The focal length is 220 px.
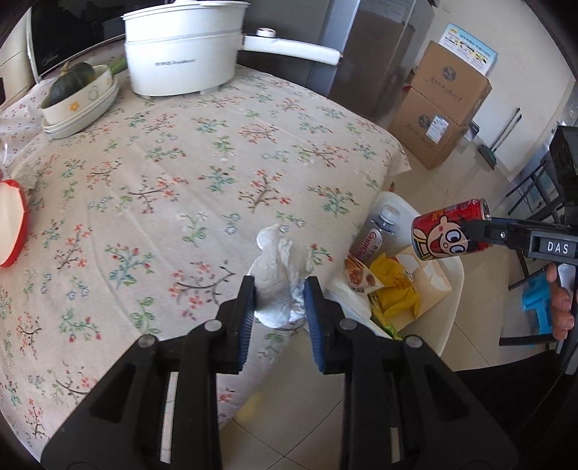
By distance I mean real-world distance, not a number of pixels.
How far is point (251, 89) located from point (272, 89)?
0.042 m

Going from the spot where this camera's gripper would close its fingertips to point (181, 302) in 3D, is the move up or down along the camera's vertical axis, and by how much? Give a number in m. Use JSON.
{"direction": "down", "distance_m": 0.024}

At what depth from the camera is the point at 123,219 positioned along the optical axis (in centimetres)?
18.1

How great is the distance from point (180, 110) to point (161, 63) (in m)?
0.093

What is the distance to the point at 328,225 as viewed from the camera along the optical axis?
0.707 ft

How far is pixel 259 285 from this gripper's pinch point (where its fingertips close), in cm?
2.9

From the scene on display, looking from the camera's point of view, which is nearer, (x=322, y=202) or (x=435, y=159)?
(x=322, y=202)

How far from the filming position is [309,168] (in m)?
0.258

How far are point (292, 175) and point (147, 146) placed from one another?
19.1 cm

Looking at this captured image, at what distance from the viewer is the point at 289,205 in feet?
0.728

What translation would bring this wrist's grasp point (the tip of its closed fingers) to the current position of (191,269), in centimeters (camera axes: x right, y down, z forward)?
(-7.2, 0.0, 4.0)

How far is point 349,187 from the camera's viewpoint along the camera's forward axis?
0.824 feet

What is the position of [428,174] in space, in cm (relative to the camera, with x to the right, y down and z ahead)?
(74.6, -26.5, 90.4)

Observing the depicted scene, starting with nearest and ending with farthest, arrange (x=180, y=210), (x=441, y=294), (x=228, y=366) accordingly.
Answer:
1. (x=228, y=366)
2. (x=180, y=210)
3. (x=441, y=294)

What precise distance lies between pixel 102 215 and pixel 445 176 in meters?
1.367

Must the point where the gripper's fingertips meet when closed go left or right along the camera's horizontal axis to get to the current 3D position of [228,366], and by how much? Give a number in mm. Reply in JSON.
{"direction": "left", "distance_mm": 17}

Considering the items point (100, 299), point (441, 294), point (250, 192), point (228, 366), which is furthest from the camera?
point (441, 294)

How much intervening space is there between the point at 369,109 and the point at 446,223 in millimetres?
856

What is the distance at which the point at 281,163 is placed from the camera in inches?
9.99

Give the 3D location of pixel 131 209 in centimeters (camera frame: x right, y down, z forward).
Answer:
(-14.9, -1.8, 18.8)

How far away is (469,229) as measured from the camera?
0.459ft

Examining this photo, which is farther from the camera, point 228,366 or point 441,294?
point 441,294

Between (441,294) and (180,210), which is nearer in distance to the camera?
(180,210)

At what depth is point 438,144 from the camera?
0.814 m

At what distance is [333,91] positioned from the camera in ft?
1.641

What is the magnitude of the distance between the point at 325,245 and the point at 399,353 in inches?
5.62

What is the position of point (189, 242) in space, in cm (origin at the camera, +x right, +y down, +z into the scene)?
(-7.8, 1.3, 18.3)
